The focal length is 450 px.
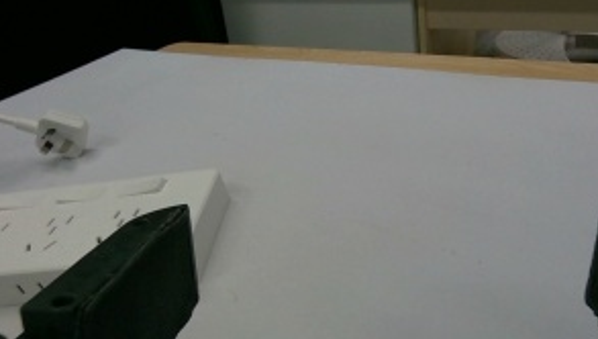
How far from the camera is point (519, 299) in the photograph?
0.191 m

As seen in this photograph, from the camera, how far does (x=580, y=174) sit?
0.838 ft

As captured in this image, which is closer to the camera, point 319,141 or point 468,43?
point 319,141

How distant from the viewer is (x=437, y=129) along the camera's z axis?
337 mm

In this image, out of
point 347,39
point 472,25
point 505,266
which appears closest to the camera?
point 505,266

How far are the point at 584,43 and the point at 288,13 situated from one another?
3.732ft

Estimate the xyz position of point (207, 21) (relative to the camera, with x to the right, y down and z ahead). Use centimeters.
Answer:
(-30.9, -50.8, 160.2)

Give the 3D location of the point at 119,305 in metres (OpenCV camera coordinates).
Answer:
(-0.027, 0.021, 0.069)

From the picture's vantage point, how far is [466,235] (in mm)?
233

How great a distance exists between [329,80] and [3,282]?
1.053 feet

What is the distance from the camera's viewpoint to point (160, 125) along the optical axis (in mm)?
450

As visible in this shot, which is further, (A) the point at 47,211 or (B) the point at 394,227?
(A) the point at 47,211

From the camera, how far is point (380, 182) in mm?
293

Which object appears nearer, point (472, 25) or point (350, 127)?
point (350, 127)

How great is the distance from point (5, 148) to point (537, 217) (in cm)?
49.6

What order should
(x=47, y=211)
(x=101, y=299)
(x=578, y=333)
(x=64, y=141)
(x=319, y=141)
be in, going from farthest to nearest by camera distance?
(x=64, y=141)
(x=319, y=141)
(x=47, y=211)
(x=578, y=333)
(x=101, y=299)

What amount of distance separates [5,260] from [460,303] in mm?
250

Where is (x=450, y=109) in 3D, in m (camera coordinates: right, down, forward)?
(0.126, -0.050, 0.360)

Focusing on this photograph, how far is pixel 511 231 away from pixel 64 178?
0.353 meters

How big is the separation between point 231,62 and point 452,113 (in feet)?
1.043

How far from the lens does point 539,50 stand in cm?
160.2

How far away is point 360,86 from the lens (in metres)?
0.434

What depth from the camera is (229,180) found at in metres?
0.337
